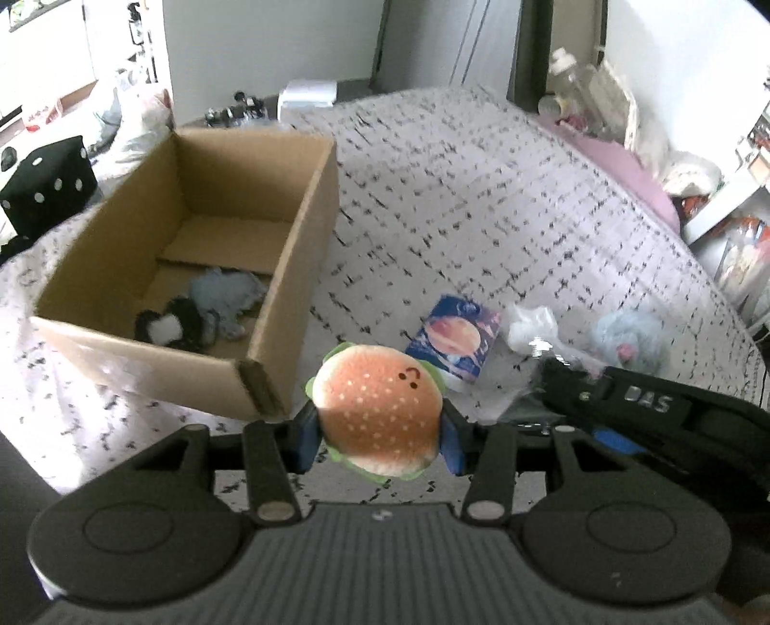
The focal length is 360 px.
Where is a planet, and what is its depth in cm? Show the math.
Position in the image: (453, 335)
Endpoints: (426, 332), (480, 339)
Span in pixels = √((480 - 426)² + (339 - 332)²) = 54 px
Real span ≈ 3.8 cm
Distance = focal length · real span / span in pixels = 360 · 3.8 / 54 = 25.3 cm
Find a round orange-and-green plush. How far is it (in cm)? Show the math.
Position in the image: (378, 400)
Endpoints: (316, 408), (439, 418)
Span in pixels = √((439 - 316)² + (418 - 408)²) = 123 px
Real span ≈ 4.3 cm
Distance = focal length · real span / span in pixels = 360 · 4.3 / 123 = 12.6 cm
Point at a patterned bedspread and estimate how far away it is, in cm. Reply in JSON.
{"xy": [461, 196], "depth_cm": 36.9}
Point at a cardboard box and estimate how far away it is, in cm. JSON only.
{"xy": [252, 200], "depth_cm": 29.0}
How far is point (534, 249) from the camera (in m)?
0.341
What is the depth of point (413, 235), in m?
0.326
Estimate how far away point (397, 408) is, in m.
0.117
